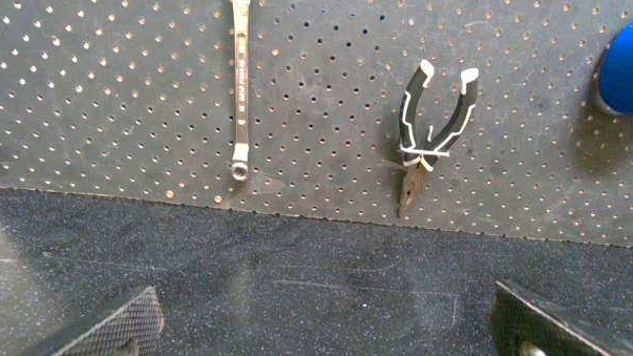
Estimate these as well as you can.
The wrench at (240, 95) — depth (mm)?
319 mm
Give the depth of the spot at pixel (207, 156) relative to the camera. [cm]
34.9 cm
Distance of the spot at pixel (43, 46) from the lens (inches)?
12.0 in
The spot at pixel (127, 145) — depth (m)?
0.344 m
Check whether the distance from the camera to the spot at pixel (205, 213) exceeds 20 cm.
yes
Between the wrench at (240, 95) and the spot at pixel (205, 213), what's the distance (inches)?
5.3 in
